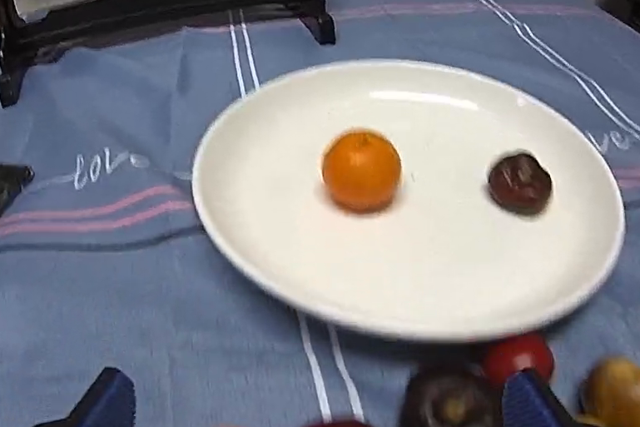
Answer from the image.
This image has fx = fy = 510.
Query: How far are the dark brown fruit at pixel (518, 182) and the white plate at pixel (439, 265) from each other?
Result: 2.9 inches
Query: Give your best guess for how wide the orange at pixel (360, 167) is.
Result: 1.8 inches
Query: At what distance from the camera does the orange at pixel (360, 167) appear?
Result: 10.9 inches
